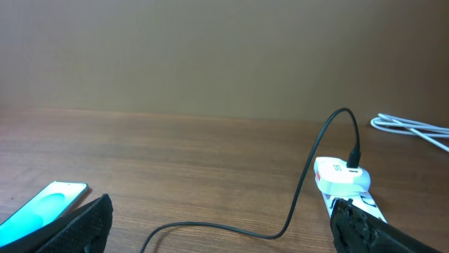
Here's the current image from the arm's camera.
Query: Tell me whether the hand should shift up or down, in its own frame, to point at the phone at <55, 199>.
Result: Down.
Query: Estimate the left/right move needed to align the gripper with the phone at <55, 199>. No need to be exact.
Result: 10 in to the left.
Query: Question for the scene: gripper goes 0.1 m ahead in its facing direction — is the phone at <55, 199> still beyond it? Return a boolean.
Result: True
